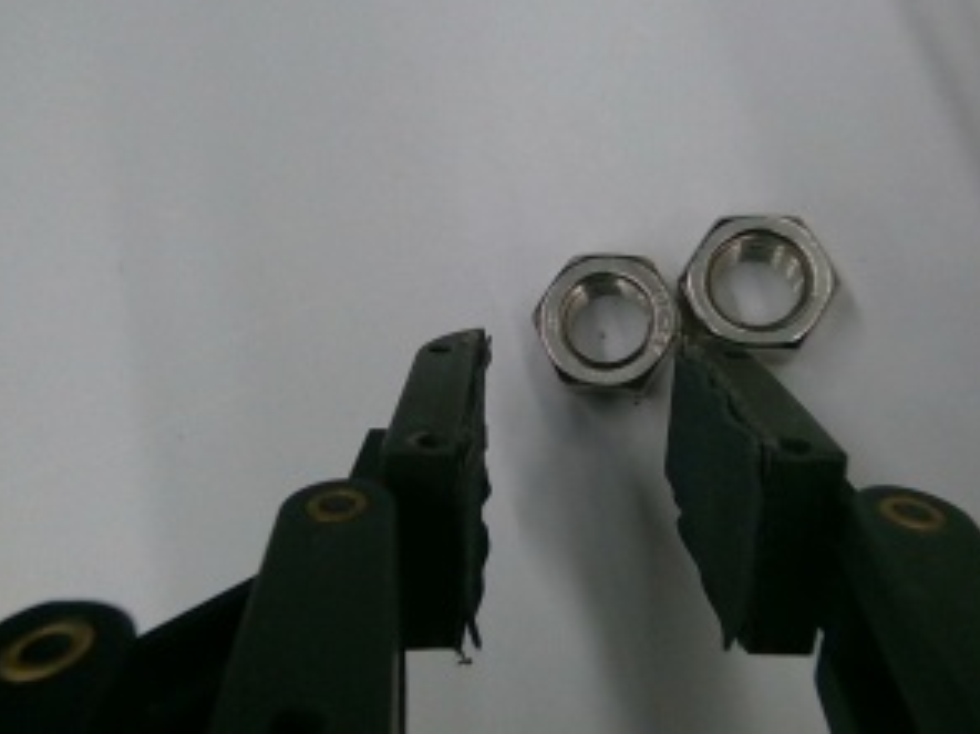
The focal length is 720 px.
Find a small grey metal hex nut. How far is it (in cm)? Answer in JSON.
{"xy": [599, 277], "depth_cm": 11.9}
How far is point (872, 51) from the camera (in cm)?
12.3
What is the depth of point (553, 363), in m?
0.12
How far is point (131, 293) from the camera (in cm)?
14.7
